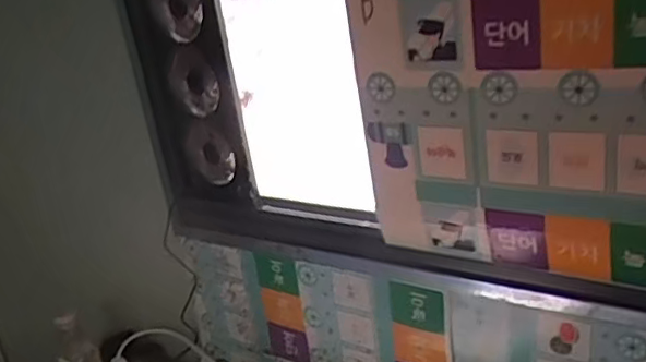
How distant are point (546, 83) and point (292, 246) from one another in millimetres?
452

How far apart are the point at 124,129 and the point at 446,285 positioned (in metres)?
0.573

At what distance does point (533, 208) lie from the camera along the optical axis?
71.1cm

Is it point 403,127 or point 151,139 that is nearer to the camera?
point 403,127

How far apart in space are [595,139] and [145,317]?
2.992 ft

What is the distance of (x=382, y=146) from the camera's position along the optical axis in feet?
2.494

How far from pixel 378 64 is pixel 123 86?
1.632ft

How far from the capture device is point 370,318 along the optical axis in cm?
94.3

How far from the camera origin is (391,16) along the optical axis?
0.675m

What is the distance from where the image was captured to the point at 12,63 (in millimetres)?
1136

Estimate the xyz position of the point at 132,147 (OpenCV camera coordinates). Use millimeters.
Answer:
(-310, -54, 1070)

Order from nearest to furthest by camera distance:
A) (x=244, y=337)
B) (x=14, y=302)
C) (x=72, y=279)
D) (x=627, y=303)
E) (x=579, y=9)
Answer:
(x=579, y=9) → (x=627, y=303) → (x=244, y=337) → (x=72, y=279) → (x=14, y=302)

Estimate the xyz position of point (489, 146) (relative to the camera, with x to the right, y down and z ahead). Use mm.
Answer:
(177, -37, 700)

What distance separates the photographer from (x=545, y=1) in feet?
1.889

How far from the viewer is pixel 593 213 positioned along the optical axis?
67.3 cm

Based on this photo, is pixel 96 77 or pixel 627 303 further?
pixel 96 77

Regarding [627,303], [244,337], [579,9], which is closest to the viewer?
[579,9]

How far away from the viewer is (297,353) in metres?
1.059

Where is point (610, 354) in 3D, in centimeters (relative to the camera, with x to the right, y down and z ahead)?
(33.5, 20.3, 76.6)

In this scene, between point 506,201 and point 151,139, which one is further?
point 151,139

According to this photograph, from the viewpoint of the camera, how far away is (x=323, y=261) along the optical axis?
3.069 feet

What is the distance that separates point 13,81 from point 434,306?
82.0 centimetres

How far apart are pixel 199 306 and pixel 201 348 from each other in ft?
0.293
